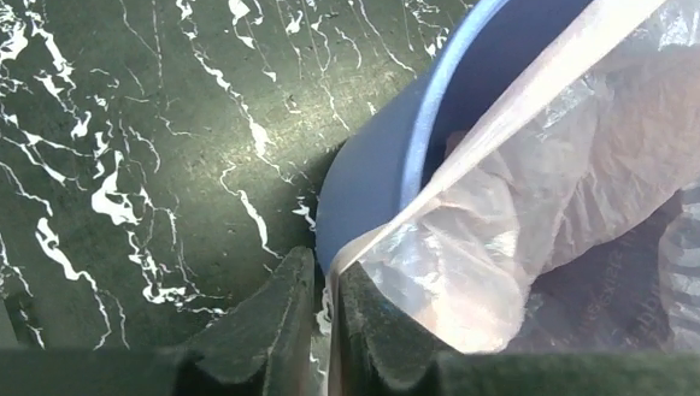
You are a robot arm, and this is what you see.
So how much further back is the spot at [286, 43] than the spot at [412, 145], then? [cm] ~26.8 centimeters.
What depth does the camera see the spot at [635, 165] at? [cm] ~24.2 centimeters.
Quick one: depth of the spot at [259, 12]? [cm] ~43.2 centimeters.
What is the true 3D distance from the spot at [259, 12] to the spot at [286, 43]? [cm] ~3.4 centimeters.
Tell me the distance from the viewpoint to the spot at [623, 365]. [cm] ~3.4 centimeters.
